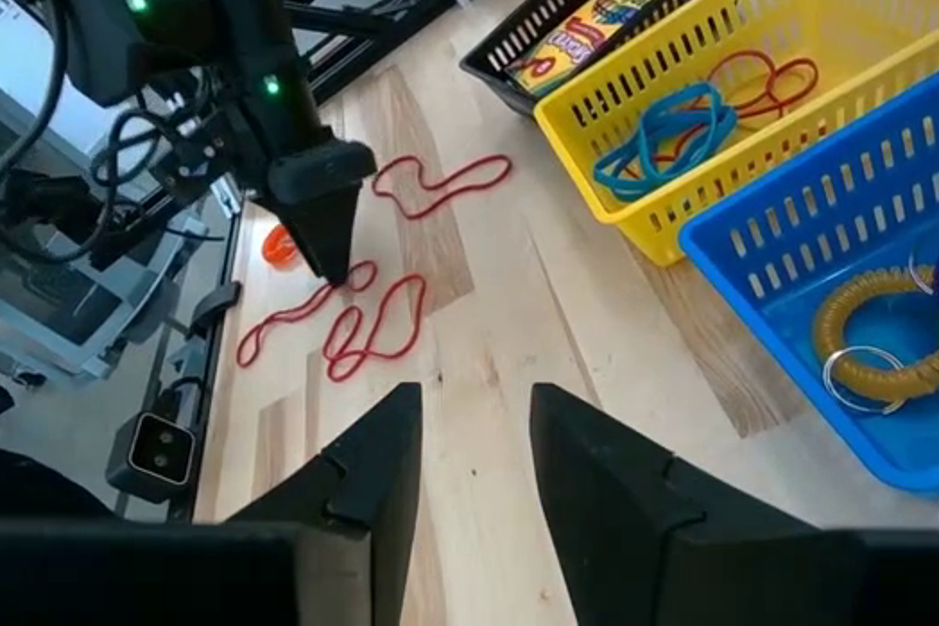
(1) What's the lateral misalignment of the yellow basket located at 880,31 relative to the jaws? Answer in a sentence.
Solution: For the fingers to line up with the yellow basket located at 880,31, the hand should shift 7.5 inches to the right.
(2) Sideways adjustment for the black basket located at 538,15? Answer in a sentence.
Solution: Centering the tool tip on the black basket located at 538,15 calls for a sideways translation of 2.7 inches to the right.
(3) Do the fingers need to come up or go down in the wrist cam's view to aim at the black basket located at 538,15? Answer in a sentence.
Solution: In the gripper's camera frame, the direction toward the black basket located at 538,15 is up.
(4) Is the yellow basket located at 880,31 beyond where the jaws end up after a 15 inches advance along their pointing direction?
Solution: no
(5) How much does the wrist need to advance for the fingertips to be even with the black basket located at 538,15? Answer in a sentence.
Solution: Along the tool axis, the black basket located at 538,15 sits beyond the tool tip by 14.1 inches.
